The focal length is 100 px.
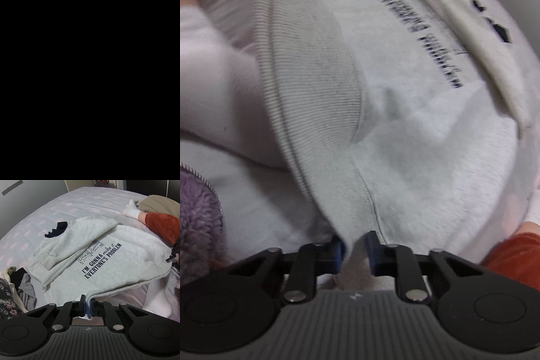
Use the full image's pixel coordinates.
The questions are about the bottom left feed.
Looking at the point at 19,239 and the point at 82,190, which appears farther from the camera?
the point at 82,190

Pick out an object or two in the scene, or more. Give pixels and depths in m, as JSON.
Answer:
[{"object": "bed sheet", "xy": [46, 214], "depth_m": 0.783}, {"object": "light grey sweatshirt", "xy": [129, 249], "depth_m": 0.385}, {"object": "beige pillow", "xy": [159, 205], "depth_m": 0.427}]

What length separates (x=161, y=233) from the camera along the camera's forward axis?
0.39 meters

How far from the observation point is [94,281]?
34.7 centimetres

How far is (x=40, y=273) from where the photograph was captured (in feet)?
1.25

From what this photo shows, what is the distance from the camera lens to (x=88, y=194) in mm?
867

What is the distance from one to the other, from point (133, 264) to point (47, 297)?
1.112 ft

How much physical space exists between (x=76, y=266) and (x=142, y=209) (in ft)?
1.81

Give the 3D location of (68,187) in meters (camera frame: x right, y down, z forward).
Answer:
(-0.426, -1.716, 1.559)

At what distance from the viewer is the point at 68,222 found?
551mm

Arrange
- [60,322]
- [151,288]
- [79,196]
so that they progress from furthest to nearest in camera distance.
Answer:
1. [79,196]
2. [151,288]
3. [60,322]

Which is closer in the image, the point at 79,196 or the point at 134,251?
the point at 134,251

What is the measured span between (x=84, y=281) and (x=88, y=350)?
1.035 feet

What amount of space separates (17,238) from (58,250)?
0.57 m

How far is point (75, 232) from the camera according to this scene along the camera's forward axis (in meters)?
0.47

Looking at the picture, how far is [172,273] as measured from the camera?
0.970 ft

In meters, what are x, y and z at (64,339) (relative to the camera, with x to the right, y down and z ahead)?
(-0.014, 0.040, 0.048)

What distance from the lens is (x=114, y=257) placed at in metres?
0.38
